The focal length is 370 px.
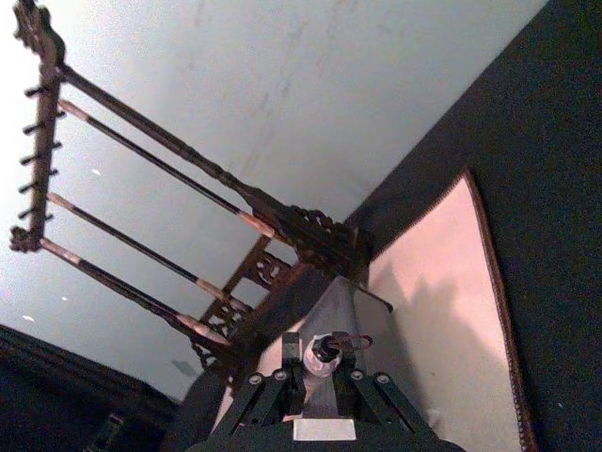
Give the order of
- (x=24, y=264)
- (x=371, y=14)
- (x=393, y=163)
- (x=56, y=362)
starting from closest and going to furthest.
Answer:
(x=371, y=14), (x=393, y=163), (x=24, y=264), (x=56, y=362)

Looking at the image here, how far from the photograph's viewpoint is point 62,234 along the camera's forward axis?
2.324 feet

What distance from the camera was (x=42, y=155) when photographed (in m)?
0.370

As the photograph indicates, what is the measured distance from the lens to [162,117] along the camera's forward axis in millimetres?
500

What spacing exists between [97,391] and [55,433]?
0.122 m

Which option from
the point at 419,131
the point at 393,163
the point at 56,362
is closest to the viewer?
the point at 419,131

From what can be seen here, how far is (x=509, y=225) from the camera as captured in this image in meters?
0.222

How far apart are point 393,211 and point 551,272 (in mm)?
220

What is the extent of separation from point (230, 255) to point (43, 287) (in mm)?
522

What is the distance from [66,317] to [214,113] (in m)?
0.738

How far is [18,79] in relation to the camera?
1.702 feet

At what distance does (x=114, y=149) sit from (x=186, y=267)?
0.246 m

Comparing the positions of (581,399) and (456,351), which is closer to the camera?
(581,399)

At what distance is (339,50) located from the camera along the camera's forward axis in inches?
15.76

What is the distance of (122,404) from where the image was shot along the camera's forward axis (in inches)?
39.71

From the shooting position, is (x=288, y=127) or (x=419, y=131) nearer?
(x=419, y=131)

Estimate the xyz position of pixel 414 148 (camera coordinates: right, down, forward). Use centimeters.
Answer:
(13.7, -9.3, 44.0)

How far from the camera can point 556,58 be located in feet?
0.890

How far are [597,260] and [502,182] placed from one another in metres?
0.101

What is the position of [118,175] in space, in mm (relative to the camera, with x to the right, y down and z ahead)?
(-286, -80, 584)

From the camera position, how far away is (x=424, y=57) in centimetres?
38.6

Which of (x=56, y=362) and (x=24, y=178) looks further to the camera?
(x=56, y=362)

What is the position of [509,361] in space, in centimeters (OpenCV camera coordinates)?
(9.6, 6.1, 16.7)
